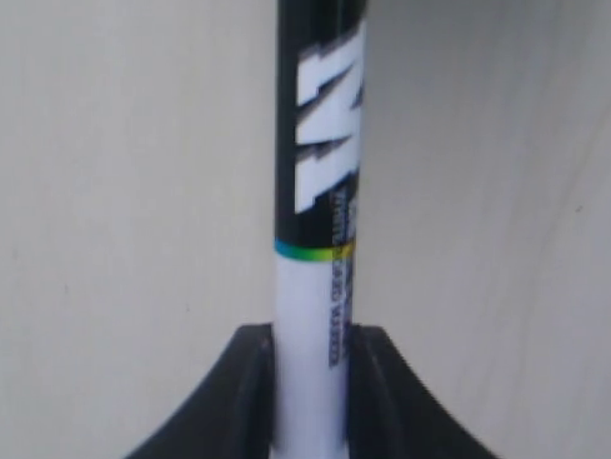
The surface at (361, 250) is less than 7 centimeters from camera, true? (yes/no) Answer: no
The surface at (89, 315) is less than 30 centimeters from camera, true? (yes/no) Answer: yes
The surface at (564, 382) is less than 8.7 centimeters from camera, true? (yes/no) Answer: no
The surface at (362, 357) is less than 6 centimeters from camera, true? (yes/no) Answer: no
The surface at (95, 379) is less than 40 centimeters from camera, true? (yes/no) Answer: yes
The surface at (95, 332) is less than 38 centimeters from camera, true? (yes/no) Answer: yes
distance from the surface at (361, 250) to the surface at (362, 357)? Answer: 5.3 centimeters
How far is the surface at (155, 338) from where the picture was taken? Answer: 18.0 centimeters
